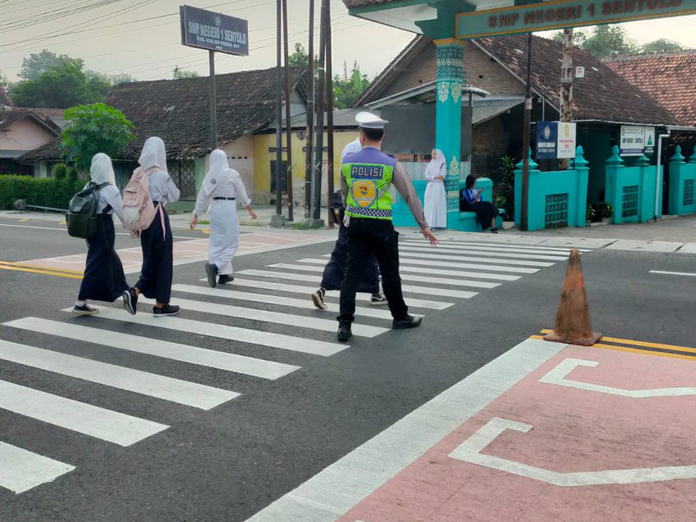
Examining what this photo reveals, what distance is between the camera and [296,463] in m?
4.37

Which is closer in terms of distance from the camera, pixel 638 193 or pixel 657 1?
pixel 657 1

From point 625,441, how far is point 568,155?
1491 centimetres

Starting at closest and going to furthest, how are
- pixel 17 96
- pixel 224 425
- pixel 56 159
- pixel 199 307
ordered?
pixel 224 425 < pixel 199 307 < pixel 56 159 < pixel 17 96

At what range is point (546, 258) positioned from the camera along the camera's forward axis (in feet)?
41.2

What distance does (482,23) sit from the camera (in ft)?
55.6

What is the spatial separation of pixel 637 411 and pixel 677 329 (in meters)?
2.69

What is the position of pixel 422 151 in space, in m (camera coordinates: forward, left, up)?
(19.16, -1.91, 2.80)

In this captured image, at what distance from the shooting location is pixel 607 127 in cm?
2477

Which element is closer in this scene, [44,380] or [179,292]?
[44,380]

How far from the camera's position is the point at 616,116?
23.8 meters

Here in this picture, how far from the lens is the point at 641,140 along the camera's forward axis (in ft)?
80.8

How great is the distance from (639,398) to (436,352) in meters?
1.81

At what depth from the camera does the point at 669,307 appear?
8521mm

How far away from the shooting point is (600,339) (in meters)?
7.06

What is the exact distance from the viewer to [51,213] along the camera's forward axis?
27578 millimetres

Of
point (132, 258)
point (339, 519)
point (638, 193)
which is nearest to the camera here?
point (339, 519)

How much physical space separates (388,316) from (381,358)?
5.46 feet

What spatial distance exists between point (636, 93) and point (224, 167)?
22.8 metres

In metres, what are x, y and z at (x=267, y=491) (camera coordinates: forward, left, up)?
(4.03, 0.43, -1.23)

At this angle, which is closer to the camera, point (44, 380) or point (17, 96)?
point (44, 380)

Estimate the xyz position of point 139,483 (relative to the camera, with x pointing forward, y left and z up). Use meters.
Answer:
(4.13, 1.15, -1.22)

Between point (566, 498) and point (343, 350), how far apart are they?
3080mm
